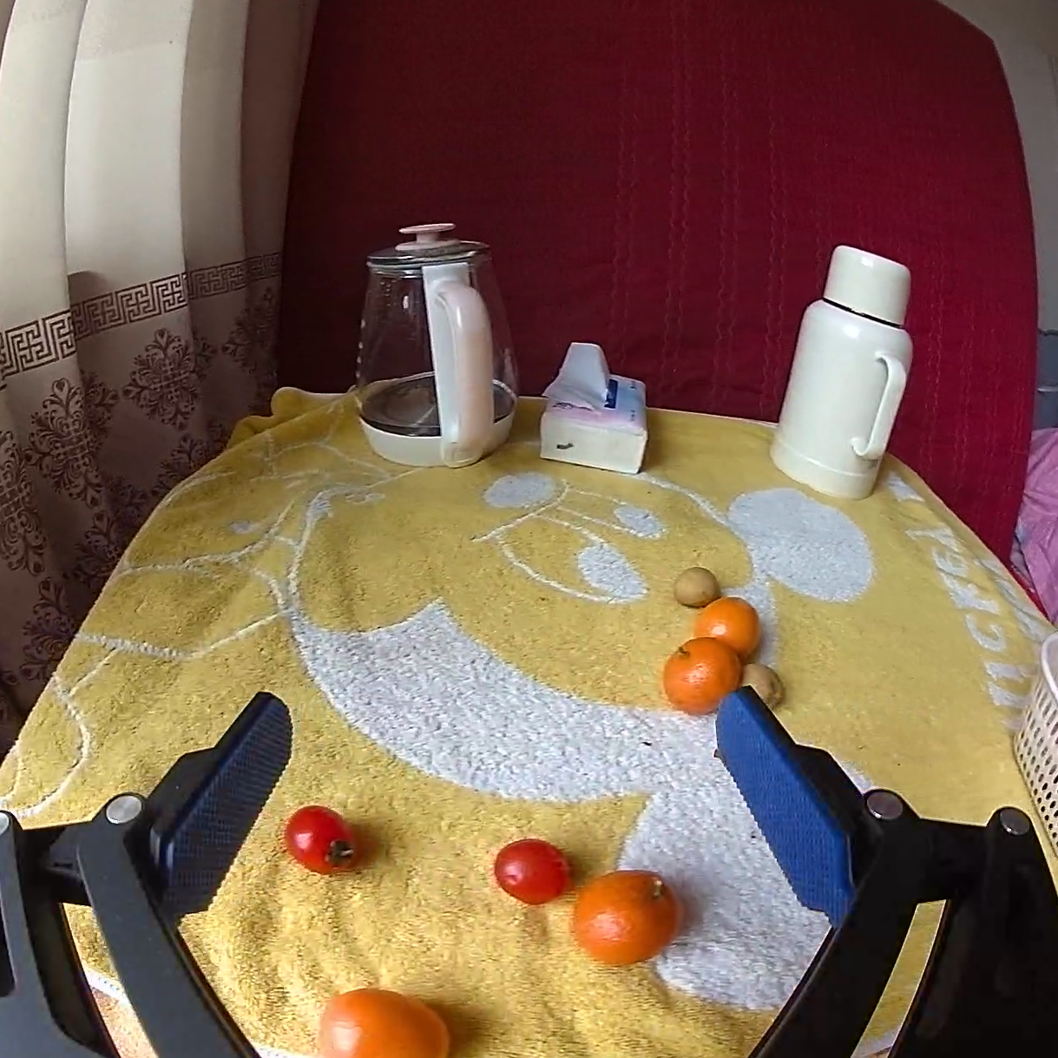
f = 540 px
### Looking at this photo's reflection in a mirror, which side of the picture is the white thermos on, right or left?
left

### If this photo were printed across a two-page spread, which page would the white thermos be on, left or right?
right

